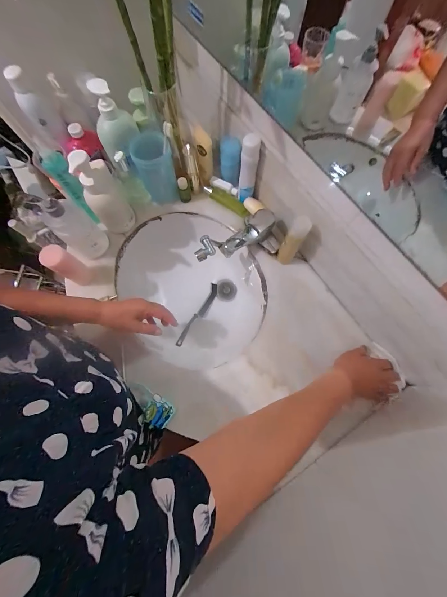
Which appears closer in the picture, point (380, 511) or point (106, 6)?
point (380, 511)

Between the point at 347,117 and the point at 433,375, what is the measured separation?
0.719 meters

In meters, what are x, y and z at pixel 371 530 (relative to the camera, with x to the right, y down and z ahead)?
(0.188, 0.294, 0.298)

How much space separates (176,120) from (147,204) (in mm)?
200

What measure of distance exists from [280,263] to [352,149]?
491 millimetres

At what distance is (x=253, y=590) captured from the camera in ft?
0.977

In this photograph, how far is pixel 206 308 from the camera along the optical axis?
0.720 metres

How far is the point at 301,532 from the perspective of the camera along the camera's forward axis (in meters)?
0.340

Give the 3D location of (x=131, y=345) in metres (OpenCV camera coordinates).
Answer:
(-0.201, 0.103, 0.514)

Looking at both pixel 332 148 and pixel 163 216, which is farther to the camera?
pixel 332 148

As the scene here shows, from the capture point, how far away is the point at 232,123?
20.31 inches

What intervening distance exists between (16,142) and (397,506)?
119.9cm

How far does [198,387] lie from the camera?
496 millimetres

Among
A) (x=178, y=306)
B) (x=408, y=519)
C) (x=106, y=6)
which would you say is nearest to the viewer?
(x=408, y=519)

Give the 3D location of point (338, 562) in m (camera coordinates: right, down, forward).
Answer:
(0.142, 0.326, 0.290)

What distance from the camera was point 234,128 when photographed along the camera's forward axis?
0.521 metres

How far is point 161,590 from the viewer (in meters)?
0.145

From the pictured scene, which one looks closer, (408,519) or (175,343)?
(408,519)

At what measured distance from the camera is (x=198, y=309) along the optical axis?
0.722m

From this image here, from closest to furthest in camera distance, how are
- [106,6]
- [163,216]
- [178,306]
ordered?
1. [106,6]
2. [163,216]
3. [178,306]

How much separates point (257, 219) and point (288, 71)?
369mm

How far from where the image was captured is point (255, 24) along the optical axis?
549 mm

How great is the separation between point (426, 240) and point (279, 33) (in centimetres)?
60.9
